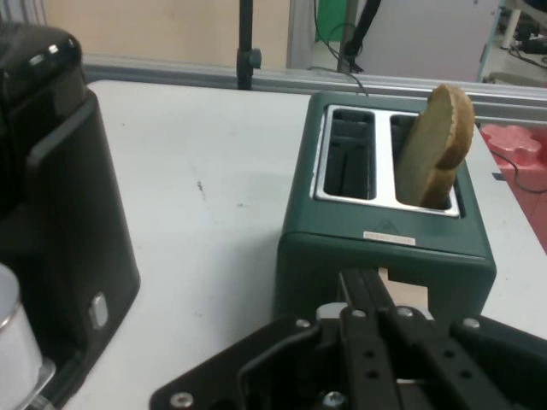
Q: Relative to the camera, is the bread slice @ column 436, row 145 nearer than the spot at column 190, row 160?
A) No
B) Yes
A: B)
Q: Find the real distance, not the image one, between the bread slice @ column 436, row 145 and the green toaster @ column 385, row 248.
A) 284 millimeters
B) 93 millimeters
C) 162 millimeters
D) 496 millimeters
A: B)
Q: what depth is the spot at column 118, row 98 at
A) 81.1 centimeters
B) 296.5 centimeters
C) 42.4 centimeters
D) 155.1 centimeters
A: A)
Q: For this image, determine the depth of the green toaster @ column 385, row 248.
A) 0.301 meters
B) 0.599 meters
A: A)
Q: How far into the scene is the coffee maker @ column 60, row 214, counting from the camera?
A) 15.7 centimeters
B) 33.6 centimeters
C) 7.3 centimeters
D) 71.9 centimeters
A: B)
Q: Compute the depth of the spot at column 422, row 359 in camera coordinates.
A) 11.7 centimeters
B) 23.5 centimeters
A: A)
